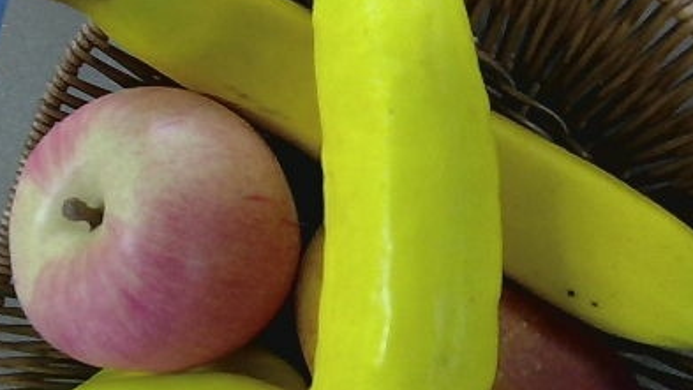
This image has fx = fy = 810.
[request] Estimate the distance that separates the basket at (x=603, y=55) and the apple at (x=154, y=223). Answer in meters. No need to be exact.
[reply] 0.14 m
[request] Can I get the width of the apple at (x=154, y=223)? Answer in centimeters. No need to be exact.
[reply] 8 cm
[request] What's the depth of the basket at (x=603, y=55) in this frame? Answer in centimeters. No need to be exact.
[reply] 23 cm
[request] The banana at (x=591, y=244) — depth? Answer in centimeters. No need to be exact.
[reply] 20 cm
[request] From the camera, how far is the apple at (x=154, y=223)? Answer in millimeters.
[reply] 207 mm
